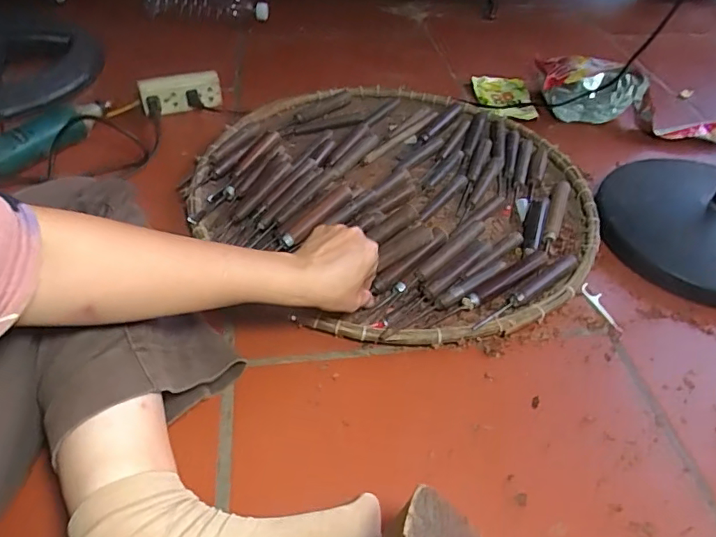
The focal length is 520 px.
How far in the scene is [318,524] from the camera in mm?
371

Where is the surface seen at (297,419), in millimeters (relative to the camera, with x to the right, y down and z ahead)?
(-57, 143, 486)

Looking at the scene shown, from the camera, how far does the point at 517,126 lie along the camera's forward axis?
84.3 cm

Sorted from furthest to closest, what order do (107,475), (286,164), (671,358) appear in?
1. (286,164)
2. (671,358)
3. (107,475)

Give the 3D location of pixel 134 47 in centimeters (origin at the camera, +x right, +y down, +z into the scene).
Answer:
(-59.2, -58.7, 137.1)

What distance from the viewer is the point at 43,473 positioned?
415 millimetres

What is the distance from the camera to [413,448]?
0.46m

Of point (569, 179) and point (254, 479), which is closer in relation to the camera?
point (254, 479)

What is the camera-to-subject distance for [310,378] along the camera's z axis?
1.679 ft

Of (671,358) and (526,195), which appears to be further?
(526,195)

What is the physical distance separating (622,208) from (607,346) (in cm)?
21.4

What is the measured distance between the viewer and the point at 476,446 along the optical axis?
0.47 m

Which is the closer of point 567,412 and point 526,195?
point 567,412

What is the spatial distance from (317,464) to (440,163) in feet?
1.59

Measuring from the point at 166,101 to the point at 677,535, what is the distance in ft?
2.88

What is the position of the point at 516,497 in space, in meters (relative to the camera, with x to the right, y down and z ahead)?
(0.135, 0.195, 0.438)

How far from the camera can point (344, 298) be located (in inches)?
18.66

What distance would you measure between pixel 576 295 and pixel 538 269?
0.175ft

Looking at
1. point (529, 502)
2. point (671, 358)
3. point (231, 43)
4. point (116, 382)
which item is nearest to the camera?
point (116, 382)

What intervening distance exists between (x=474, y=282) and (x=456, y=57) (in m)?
0.85

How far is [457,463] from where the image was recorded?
45.5 centimetres

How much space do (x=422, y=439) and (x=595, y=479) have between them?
152 mm

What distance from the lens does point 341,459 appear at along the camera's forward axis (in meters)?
0.46
